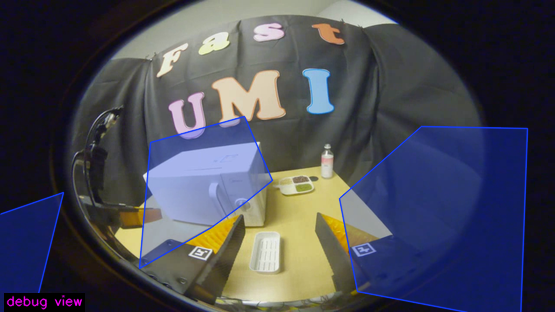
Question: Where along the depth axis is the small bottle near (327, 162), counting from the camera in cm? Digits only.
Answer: 62.8

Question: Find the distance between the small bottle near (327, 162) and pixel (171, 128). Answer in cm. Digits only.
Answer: 89.8

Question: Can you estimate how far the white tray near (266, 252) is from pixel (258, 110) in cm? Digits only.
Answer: 68.1

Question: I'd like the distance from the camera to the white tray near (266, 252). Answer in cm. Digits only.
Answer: 29.6

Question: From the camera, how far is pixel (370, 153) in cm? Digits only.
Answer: 77.6

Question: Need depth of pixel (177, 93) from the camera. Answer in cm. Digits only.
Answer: 55.5

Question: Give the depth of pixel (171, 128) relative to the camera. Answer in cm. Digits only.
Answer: 63.0

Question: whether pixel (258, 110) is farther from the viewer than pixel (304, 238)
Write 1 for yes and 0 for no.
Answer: 1

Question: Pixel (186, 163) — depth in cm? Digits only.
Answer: 41.8

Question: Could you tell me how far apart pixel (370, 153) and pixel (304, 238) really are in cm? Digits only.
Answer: 76.1

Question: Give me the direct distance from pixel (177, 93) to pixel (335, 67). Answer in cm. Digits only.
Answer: 92.1

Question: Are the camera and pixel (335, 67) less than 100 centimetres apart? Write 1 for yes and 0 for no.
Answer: 1

